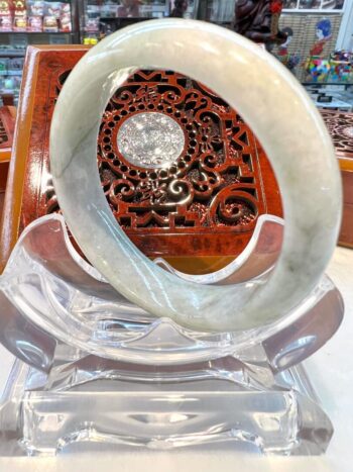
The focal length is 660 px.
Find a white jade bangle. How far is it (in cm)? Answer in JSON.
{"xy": [265, 119], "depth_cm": 14.3}
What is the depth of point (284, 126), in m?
0.143
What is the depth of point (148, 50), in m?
0.151
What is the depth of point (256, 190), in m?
0.230
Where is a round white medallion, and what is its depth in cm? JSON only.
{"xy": [150, 139], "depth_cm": 23.8}
